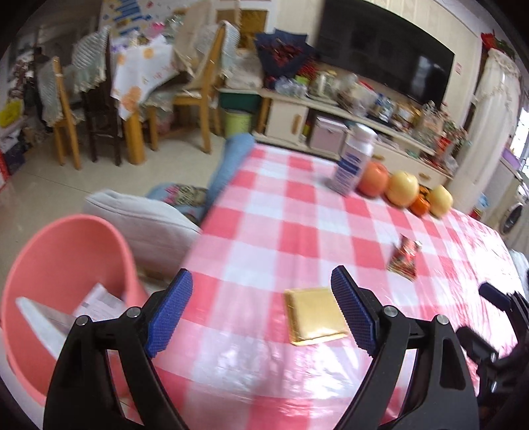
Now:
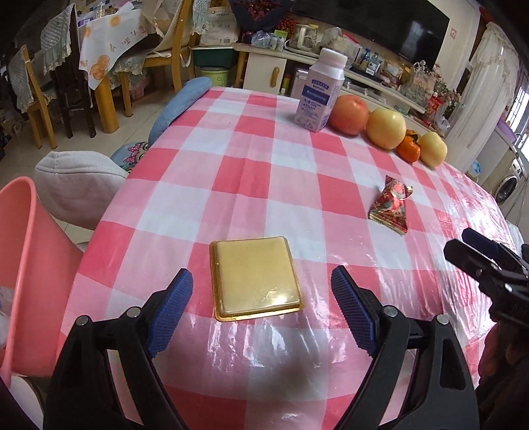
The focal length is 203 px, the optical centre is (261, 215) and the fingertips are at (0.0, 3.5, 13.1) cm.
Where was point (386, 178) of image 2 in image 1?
[401, 236]
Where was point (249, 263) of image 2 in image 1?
[315, 306]
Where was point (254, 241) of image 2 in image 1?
[317, 291]
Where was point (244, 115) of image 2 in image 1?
[289, 179]
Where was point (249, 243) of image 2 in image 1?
[314, 293]
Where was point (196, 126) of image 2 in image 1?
[252, 189]
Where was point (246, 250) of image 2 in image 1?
[312, 298]
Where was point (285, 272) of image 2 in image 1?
[337, 311]
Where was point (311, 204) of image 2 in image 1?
[349, 261]
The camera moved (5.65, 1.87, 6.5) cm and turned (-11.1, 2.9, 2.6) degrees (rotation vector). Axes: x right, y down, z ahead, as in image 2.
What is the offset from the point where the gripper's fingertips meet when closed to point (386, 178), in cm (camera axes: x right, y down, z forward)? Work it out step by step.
Match in image 1: (401, 236)
Lens distortion: too large to triangulate
Estimated depth ~ 22.1 cm
Right of the camera ~ 16.0 cm
Down from the camera ~ -4.8 cm
Offset = (right, down, depth) - fingertips = (16.0, -4.8, 22.1) - (0.0, 3.5, 13.1) = (16.0, -8.3, 9.0) cm
Between the fingers? no
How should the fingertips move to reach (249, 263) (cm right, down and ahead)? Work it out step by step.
Match in image 1: (315, 306)
Lens distortion: too large to triangulate
Estimated depth ~ 14.1 cm
Right of the camera = (x - centre x) * depth / focal length = (249 - 261) * 14.1 / 203 = -0.8 cm
Down from the camera = (y - centre y) * depth / focal length = (263 - 215) * 14.1 / 203 = 3.3 cm
Offset = (right, down, depth) - fingertips = (-0.8, 3.3, 14.1) - (0.0, 3.5, 13.1) = (-0.8, -0.2, 1.0) cm
Between the fingers? maybe
